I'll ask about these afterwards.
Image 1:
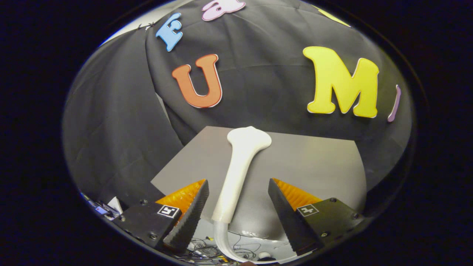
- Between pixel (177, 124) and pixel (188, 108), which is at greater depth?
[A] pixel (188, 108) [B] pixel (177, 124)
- [B] pixel (177, 124)
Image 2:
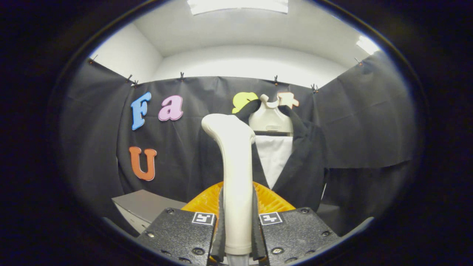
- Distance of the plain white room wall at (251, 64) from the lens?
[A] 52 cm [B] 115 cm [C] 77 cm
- [B] 115 cm
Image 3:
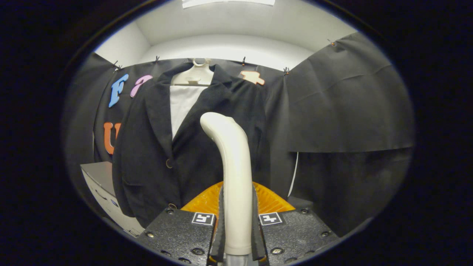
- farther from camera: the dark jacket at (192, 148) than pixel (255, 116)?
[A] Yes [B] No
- [B] No
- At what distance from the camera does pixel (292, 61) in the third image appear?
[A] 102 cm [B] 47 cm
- [A] 102 cm
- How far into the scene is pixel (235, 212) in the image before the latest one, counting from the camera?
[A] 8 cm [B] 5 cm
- [A] 8 cm
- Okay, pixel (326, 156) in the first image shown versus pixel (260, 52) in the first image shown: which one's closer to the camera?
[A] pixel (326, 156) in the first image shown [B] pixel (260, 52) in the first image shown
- [A] pixel (326, 156) in the first image shown
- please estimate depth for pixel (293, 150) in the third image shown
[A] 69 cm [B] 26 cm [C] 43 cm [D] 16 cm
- [A] 69 cm
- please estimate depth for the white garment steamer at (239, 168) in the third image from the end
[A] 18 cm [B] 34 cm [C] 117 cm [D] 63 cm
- [A] 18 cm
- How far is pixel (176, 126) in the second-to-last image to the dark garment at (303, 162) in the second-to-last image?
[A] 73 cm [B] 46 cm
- [A] 73 cm
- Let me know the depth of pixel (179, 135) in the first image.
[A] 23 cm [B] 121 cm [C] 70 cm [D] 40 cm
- [C] 70 cm
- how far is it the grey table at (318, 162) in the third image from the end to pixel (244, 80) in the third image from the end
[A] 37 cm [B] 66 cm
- [A] 37 cm
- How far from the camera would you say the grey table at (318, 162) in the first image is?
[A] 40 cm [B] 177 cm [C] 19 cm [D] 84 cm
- [C] 19 cm
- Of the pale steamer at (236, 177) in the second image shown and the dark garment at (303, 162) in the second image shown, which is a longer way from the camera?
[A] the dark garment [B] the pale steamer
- [A] the dark garment
